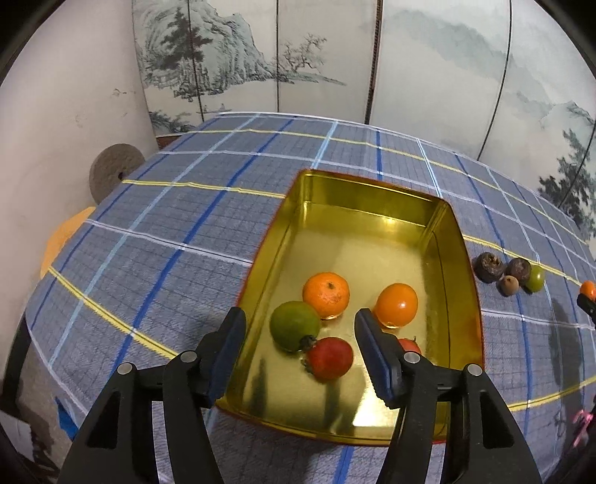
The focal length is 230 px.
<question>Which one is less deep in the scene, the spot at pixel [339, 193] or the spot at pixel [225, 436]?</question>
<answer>Between the spot at pixel [339, 193] and the spot at pixel [225, 436], the one that comes first in depth is the spot at pixel [225, 436].</answer>
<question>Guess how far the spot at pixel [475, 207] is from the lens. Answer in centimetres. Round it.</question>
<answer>The spot at pixel [475, 207] sits 29 centimetres from the camera.</answer>
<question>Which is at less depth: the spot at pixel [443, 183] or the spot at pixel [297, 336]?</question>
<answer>The nearer to the camera, of the spot at pixel [443, 183] and the spot at pixel [297, 336], is the spot at pixel [297, 336].</answer>
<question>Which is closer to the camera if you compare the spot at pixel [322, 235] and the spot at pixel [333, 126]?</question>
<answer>Between the spot at pixel [322, 235] and the spot at pixel [333, 126], the lens is nearest to the spot at pixel [322, 235].</answer>
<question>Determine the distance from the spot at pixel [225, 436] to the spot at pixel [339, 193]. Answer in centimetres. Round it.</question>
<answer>distance from the spot at pixel [225, 436] to the spot at pixel [339, 193] is roughly 26 centimetres</answer>
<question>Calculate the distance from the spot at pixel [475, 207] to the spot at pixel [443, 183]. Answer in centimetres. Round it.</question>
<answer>Between the spot at pixel [475, 207] and the spot at pixel [443, 183], the distance is 7 centimetres.</answer>
